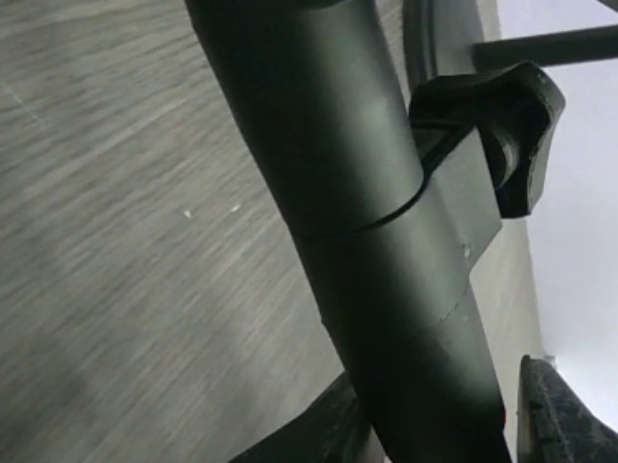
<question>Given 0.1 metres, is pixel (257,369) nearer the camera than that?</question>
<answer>nope</answer>
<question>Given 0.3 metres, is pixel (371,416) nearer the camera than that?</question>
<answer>yep</answer>
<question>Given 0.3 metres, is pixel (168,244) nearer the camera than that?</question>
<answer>yep</answer>
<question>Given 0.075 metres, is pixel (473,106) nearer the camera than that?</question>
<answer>nope</answer>
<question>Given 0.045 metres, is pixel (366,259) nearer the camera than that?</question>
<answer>nope</answer>
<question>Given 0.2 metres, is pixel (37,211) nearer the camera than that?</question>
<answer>yep</answer>
